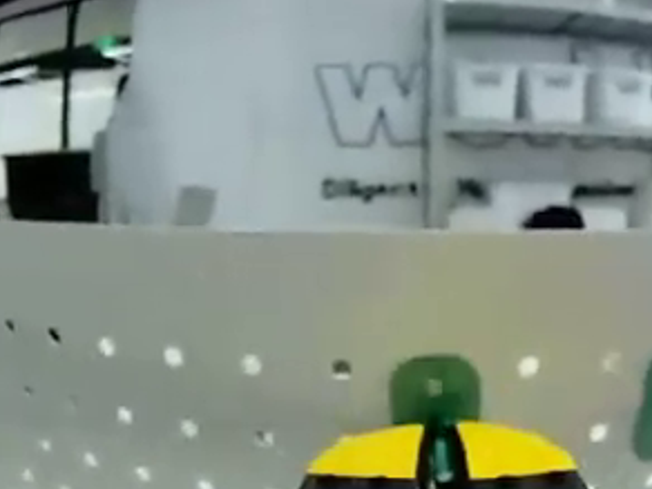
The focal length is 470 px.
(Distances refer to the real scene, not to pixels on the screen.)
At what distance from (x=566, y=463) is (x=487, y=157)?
251.7cm

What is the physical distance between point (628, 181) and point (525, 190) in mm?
700

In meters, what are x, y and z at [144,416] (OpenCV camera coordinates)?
(-0.064, 0.058, 0.146)

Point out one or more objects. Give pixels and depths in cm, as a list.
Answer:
- pegboard (48, 349): 14.9 cm

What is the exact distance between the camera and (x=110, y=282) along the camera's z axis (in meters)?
0.137

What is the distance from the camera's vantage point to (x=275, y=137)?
8.583ft

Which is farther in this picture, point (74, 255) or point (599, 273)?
point (74, 255)

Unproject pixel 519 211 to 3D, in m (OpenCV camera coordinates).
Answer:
(0.953, -0.160, 2.215)

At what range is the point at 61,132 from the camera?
3.353 meters

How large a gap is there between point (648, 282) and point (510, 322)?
41 millimetres

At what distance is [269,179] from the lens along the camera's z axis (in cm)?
267.3

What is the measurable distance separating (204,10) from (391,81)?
113.1cm

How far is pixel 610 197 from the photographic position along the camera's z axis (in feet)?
7.572

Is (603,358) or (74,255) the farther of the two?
(74,255)

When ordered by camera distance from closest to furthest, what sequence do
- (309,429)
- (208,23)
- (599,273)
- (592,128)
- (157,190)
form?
(599,273), (309,429), (592,128), (208,23), (157,190)

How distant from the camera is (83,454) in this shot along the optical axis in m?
0.158

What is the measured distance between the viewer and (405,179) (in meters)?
2.556

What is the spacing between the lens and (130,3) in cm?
308.8
